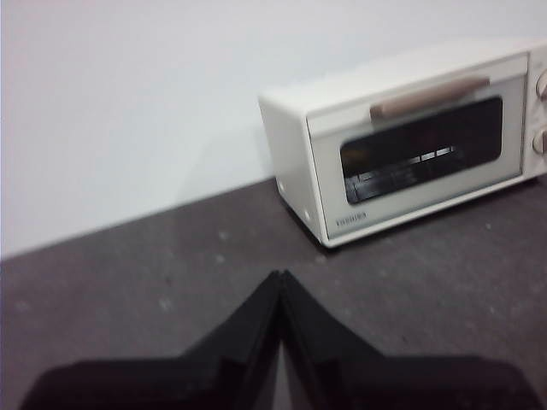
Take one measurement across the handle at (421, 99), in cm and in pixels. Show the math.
True size: about 13.8 cm
Opposite edges: (370, 114), (489, 80)
Size in pixels = sqrt((489 - 370)^2 + (114 - 80)^2) = 124 px
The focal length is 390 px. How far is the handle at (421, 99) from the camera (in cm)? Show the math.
Distance from the camera = focal length * true size / size in pixels = 390 * 13.8 / 124 = 43.4 cm
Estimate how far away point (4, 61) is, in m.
0.631
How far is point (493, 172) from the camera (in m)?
0.527
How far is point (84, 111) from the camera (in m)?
0.689
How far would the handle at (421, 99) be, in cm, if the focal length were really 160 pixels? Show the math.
Distance from the camera = focal length * true size / size in pixels = 160 * 13.8 / 124 = 17.8 cm
